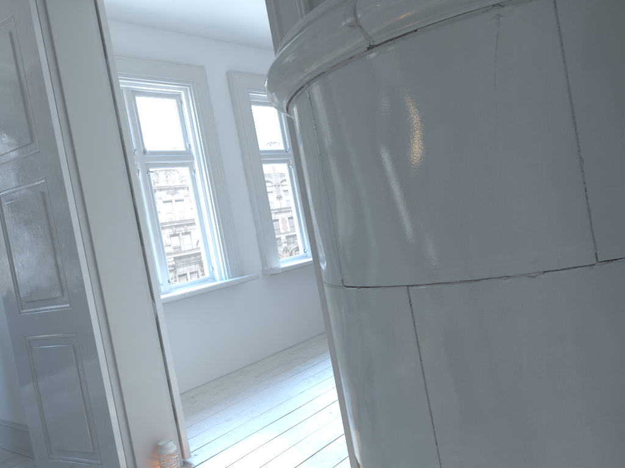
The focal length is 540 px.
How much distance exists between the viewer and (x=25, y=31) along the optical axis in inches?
94.1

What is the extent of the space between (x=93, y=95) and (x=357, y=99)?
2.17 m

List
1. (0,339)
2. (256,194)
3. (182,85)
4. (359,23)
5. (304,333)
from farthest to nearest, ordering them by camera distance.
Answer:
(304,333), (256,194), (182,85), (0,339), (359,23)

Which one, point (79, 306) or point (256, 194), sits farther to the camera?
point (256, 194)

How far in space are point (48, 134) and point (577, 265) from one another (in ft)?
7.74

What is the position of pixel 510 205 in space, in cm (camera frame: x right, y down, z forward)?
(23, -5, 64)

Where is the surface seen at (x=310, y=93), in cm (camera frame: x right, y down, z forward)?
(0, -23, 82)

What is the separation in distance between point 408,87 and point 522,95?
14 centimetres

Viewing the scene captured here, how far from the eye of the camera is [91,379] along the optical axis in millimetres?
2451

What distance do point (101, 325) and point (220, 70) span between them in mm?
2958

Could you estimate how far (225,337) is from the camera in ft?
14.5

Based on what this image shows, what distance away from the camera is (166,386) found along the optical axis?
266 centimetres

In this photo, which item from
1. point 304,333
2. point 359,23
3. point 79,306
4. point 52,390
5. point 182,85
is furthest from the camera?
point 304,333

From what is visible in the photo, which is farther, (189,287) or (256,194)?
(256,194)

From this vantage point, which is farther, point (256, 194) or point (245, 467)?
point (256, 194)

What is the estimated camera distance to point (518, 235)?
0.64 metres

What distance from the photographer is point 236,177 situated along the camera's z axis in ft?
15.5

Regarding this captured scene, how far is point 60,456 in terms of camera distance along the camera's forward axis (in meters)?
2.65

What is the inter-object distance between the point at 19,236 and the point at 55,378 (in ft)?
2.30

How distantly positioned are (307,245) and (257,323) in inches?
41.0

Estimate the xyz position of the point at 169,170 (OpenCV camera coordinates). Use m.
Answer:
(-1.13, -0.58, 4.29)

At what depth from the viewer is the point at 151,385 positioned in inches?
102

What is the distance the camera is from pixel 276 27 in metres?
1.54
